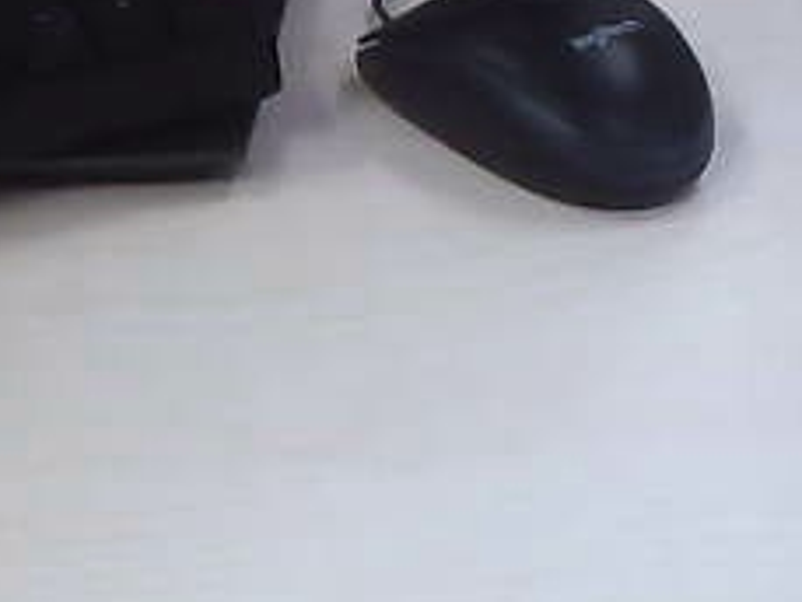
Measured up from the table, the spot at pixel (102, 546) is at 0.0 inches.
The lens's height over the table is 8.1 inches.
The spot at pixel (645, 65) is 1.2 inches above the table.
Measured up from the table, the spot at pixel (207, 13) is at 1.6 inches.
